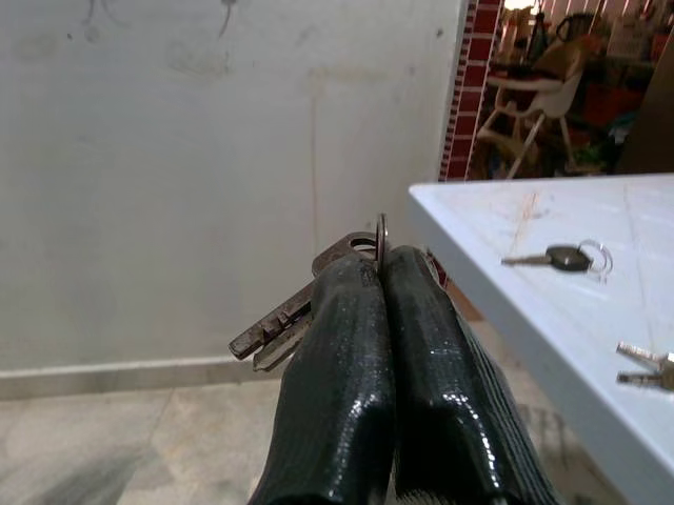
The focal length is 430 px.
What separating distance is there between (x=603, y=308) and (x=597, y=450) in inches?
4.93

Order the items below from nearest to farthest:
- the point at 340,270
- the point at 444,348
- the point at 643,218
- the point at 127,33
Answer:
1. the point at 444,348
2. the point at 340,270
3. the point at 643,218
4. the point at 127,33

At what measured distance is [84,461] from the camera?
96.1cm

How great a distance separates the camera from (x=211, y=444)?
100.7 cm

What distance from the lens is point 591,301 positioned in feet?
1.151

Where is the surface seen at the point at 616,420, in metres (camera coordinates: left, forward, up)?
(-0.164, 0.249, -0.100)

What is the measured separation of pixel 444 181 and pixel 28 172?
0.874 meters

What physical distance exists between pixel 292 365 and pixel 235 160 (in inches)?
35.17

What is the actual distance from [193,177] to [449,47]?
594 mm

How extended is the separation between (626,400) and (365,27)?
0.788 metres

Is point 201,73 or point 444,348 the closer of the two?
point 444,348

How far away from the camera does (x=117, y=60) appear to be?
2.684 ft

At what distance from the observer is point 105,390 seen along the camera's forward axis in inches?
44.36

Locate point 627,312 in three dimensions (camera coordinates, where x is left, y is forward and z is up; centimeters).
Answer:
(-23.2, 33.9, -5.1)

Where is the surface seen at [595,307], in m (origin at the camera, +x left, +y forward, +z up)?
(-0.209, 0.342, -0.048)

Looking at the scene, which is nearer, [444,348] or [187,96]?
[444,348]

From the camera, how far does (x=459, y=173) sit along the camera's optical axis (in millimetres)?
963

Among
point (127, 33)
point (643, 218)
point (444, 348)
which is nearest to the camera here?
point (444, 348)

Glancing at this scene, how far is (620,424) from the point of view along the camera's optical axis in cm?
24.7

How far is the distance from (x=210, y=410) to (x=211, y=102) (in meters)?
0.748

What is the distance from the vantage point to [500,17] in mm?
837

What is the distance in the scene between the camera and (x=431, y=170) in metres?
0.976

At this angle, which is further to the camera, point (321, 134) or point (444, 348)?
point (321, 134)
